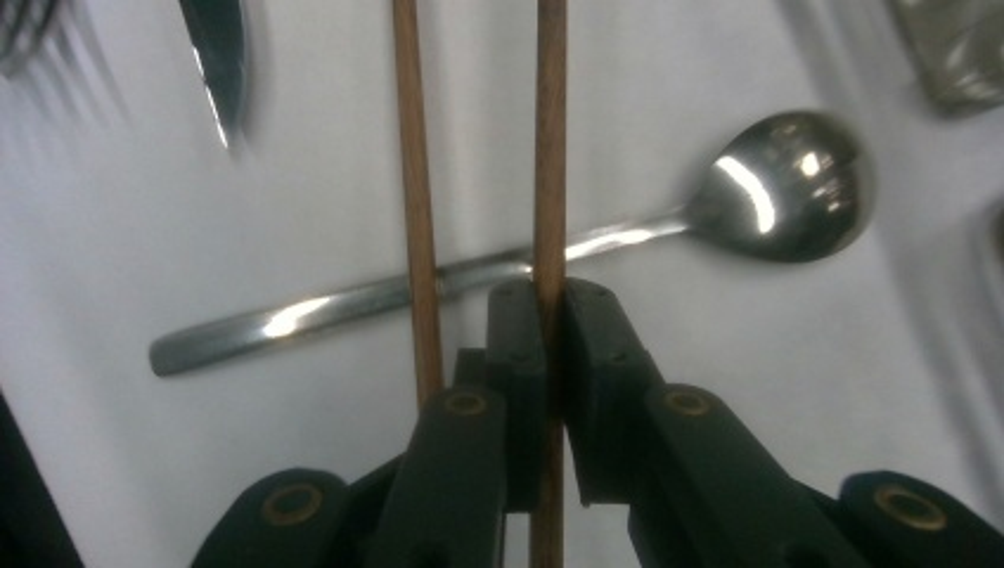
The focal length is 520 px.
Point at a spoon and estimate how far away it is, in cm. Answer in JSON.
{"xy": [780, 207], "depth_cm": 12.6}
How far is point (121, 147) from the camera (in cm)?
12.3
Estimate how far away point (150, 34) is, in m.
0.123
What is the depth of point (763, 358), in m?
0.131
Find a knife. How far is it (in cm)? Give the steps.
Position in the image: (214, 29)
Endpoints: (202, 74), (245, 62)
Span in pixels = √((245 − 202)² + (74 − 62)²) = 45 px
Actual span ≈ 1.1 cm
Depth = focal length × actual span ÷ span in pixels = 520 × 1.1 ÷ 45 = 12.7 cm
